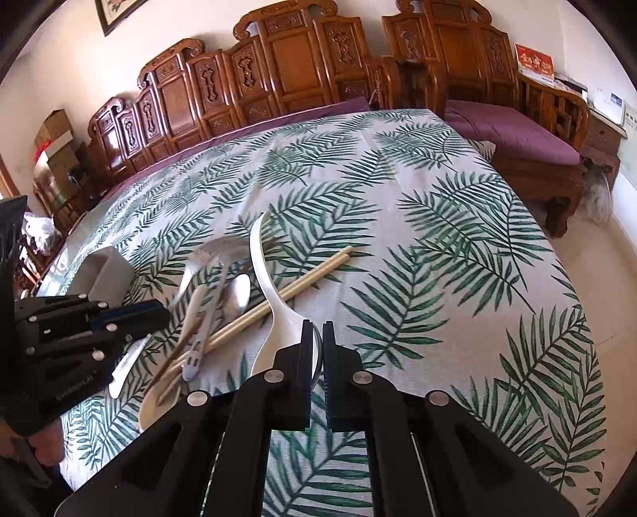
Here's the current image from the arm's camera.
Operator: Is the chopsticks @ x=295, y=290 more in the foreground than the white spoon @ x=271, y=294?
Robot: no
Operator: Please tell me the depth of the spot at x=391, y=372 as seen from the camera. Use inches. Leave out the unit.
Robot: 6
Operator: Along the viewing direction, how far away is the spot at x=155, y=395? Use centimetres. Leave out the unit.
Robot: 16
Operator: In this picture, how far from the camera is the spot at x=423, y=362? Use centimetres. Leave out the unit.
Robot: 15
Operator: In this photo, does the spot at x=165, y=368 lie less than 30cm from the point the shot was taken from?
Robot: yes
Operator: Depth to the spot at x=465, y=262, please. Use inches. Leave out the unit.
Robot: 7
